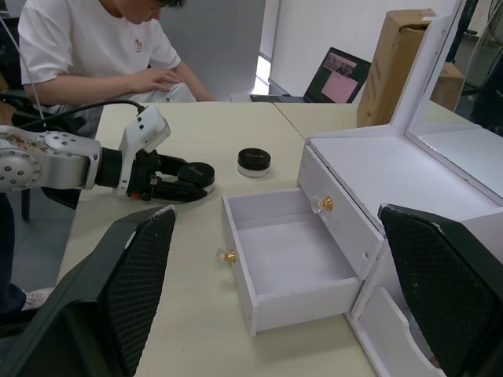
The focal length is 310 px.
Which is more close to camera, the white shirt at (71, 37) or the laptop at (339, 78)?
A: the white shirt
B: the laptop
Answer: A
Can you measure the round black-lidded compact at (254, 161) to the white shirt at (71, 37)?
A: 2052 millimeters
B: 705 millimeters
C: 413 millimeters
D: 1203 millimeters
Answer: B
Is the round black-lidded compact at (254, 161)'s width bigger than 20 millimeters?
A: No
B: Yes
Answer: B
